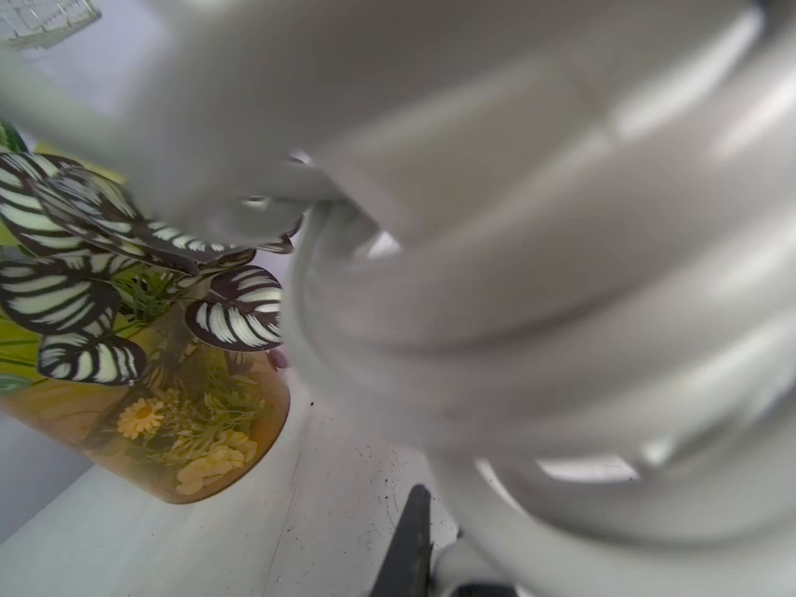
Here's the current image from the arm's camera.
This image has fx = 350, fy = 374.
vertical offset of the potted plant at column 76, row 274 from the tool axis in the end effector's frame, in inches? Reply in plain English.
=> The up/down offset of the potted plant at column 76, row 274 from the tool axis, in the gripper's own frame, is 1.2 inches up.
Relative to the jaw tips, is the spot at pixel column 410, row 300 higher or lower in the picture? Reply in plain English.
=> In the picture, the spot at pixel column 410, row 300 appears higher than the jaw tips.
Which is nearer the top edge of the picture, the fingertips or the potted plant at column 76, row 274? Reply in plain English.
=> The potted plant at column 76, row 274 is closer to the top edge than the fingertips.
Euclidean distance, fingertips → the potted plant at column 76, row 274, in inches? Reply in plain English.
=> Distance from the claw tips to the potted plant at column 76, row 274 is estimated at 7.3 inches.
